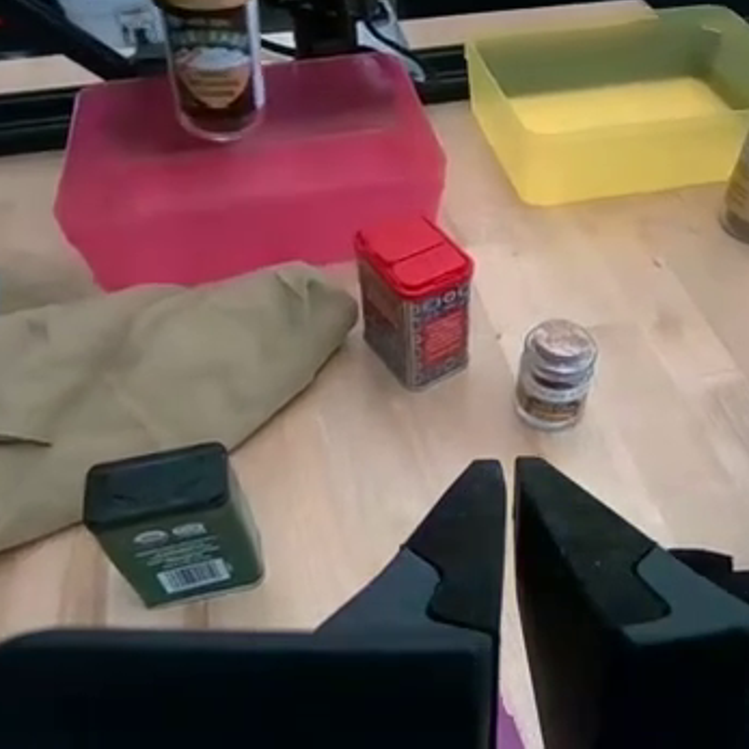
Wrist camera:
After a horizontal flip (left swapped with right), which half of the image would the jar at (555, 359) be in, right or left?
A: right
B: left
Answer:
B
A hand reaching in from which edge of the photo is more likely to knock the jar, right or left?
A: left
B: right
Answer:
B
